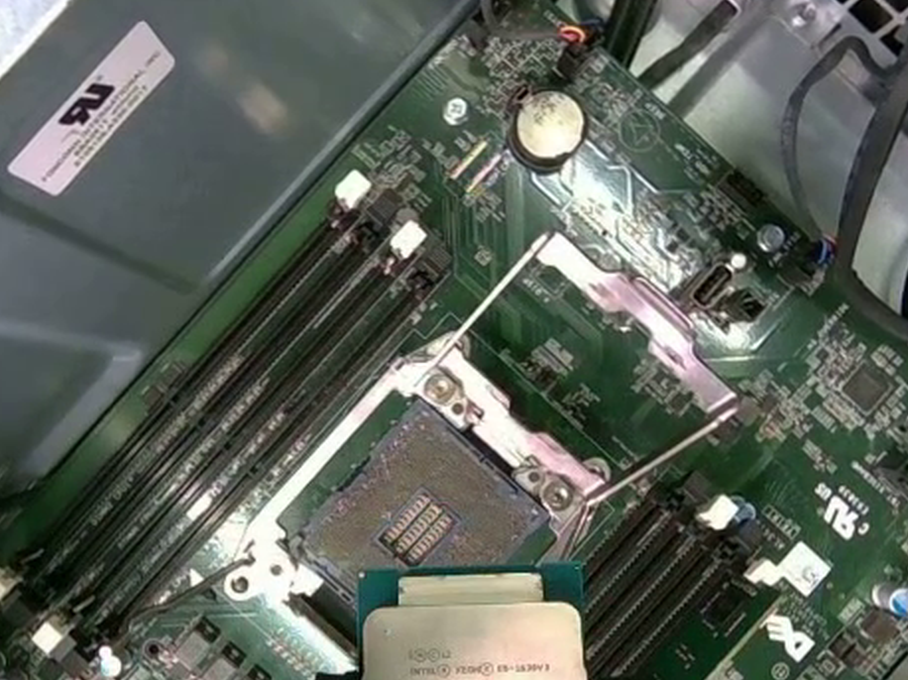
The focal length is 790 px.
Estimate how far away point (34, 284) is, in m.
0.147
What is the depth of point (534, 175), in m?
0.232
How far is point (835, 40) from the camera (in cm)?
24.4
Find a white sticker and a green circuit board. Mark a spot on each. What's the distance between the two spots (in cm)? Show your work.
White sticker: pixel (133, 70), depth ≈ 12.1 cm
Green circuit board: pixel (847, 456), depth ≈ 23.4 cm
Offset in the image plane ≈ 18.5 cm
Depth offset = 23.4 − 12.1 = 11.3 cm
Straight-line distance = √(offset in the image plane² + depth offset²) = √(18.5² + 11.3²) = 21.7 cm
